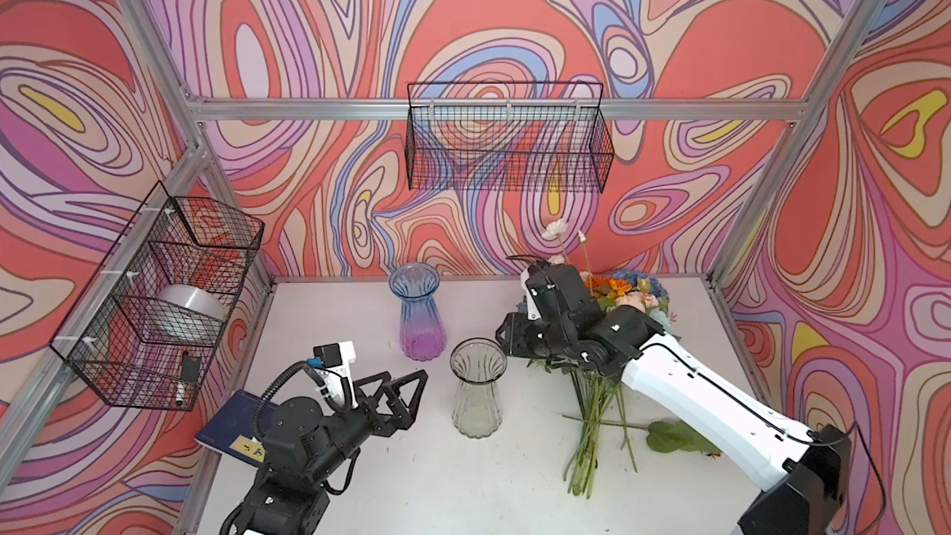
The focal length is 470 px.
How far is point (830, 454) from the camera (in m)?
0.441
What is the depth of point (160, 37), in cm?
82.1
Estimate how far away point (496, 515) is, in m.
0.852
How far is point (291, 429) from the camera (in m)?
0.532
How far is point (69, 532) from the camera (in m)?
0.649
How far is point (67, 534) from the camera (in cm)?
64.6
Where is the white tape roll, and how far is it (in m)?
(190, 314), 0.713 m
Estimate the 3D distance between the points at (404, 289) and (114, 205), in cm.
49.3
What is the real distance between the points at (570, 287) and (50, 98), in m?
0.735
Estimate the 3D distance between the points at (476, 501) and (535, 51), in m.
0.846
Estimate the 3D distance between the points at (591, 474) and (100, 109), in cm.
101.8
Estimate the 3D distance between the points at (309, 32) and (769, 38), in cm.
83.5
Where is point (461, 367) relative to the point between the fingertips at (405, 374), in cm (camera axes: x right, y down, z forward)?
8.3, 0.2, 12.3
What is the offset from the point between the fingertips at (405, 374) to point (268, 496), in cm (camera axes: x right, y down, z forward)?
-13.7, 12.3, -17.1
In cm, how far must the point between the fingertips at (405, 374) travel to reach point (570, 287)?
28.7
